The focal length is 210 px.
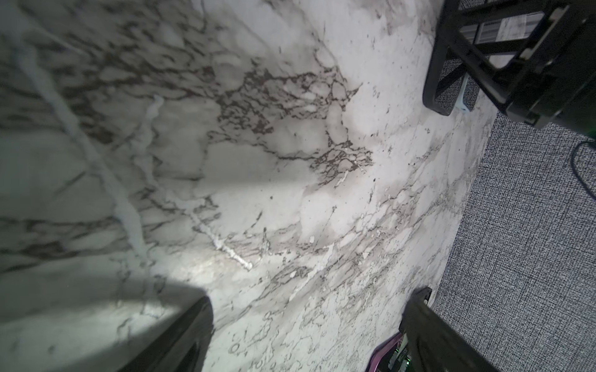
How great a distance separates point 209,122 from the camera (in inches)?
3.02

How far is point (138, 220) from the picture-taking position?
2.75 inches

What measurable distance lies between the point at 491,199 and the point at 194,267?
750 millimetres

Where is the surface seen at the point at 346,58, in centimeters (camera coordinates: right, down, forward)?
(2.3, -6.9, 11.6)

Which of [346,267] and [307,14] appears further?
[346,267]

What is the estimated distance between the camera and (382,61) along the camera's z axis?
13.9cm

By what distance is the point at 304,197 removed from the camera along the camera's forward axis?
122mm

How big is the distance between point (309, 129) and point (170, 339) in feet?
0.337

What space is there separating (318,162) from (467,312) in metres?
0.790

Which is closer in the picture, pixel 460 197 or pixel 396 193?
pixel 396 193

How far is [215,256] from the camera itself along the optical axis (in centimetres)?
9.3

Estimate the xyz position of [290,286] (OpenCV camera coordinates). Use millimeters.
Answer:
(-10, 58, 135)

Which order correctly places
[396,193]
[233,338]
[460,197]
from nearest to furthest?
[233,338], [396,193], [460,197]

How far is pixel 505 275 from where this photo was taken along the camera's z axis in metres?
0.570

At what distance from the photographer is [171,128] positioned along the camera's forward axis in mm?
69

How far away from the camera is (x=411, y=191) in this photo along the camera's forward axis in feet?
0.799

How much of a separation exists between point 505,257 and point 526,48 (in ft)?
2.111

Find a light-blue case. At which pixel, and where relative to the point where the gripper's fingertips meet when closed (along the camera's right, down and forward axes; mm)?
(462, 104), offset (196, -151, 165)
